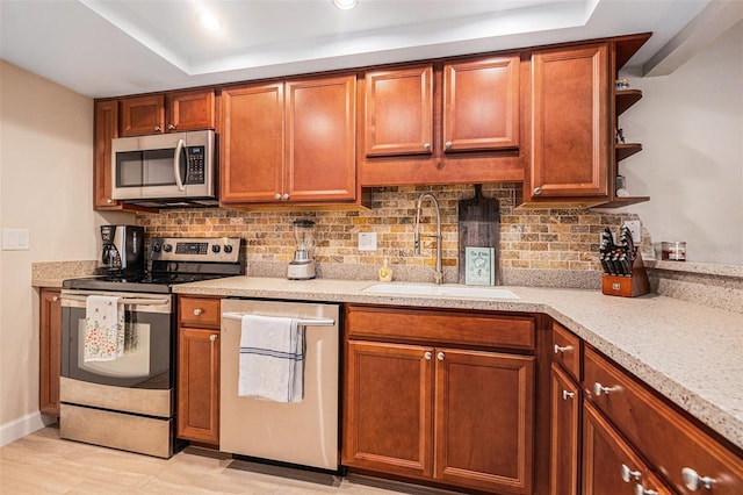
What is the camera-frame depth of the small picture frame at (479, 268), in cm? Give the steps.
Edge pixels: (479, 246), (479, 286)
True size across the view ~ 23.6 cm
Size in pixels = 286 - 246 = 40 px
Focal length ~ 360 px
Distance from the camera = focal length * true size / size in pixels = 360 * 23.6 / 40 = 212.4 cm
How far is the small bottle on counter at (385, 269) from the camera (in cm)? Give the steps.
Edge pixels: (385, 257), (385, 282)
True size across the view ~ 15.9 cm
Size in pixels = 282 - 257 = 25 px
Distance from the camera = focal length * true size / size in pixels = 360 * 15.9 / 25 = 229.0 cm
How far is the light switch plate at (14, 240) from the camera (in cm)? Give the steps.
Edge pixels: (2, 239), (30, 239)
True size across the view ~ 16.4 cm
Size in pixels = 30 - 2 = 28 px
Distance from the camera = focal length * true size / size in pixels = 360 * 16.4 / 28 = 210.9 cm
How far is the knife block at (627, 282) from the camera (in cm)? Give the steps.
Edge pixels: (601, 279), (649, 279)
True size across the view ~ 22.8 cm
Size in pixels = 649 - 601 = 48 px
Distance from the camera = focal length * true size / size in pixels = 360 * 22.8 / 48 = 171.0 cm
